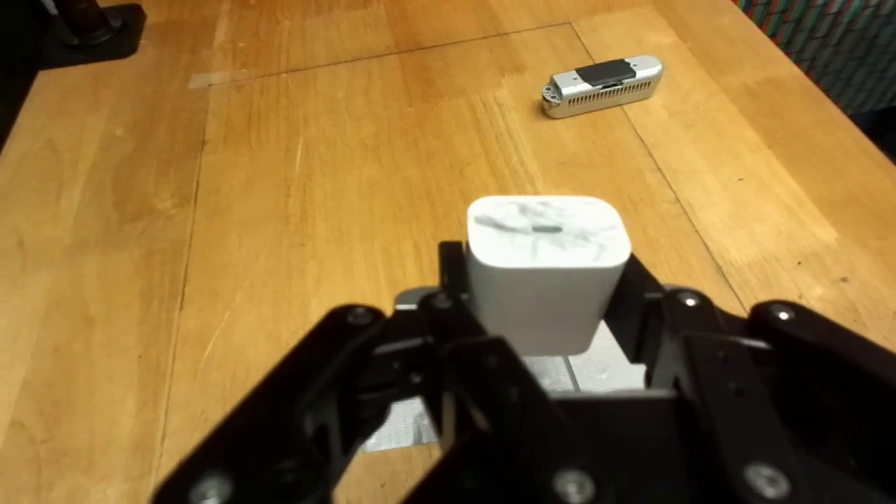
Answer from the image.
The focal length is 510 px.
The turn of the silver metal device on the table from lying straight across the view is 14°.
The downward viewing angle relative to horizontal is 54°.
